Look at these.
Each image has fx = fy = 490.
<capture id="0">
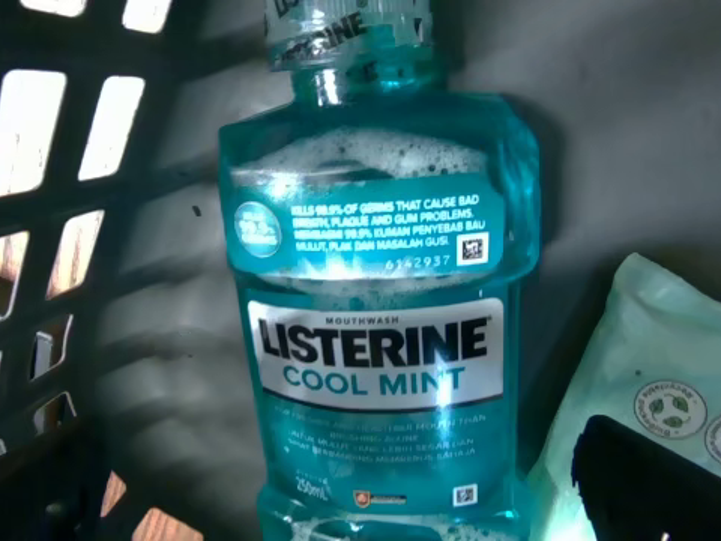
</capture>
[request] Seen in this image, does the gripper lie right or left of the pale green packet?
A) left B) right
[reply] A) left
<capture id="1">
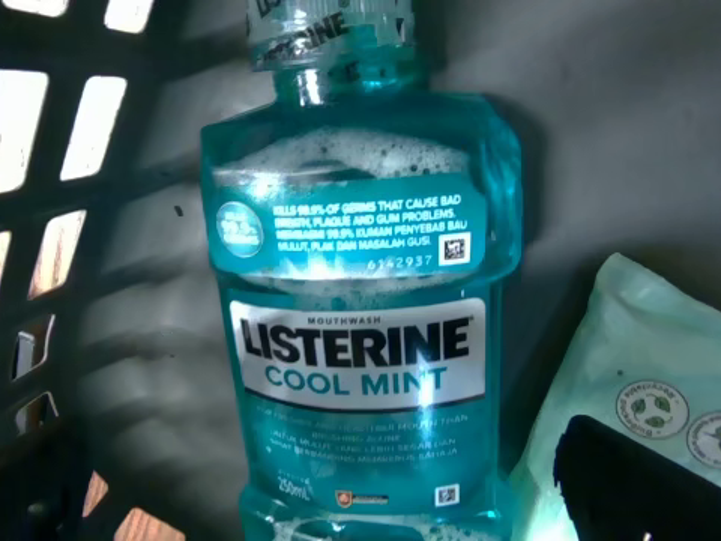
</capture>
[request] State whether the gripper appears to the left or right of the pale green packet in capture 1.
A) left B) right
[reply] A) left
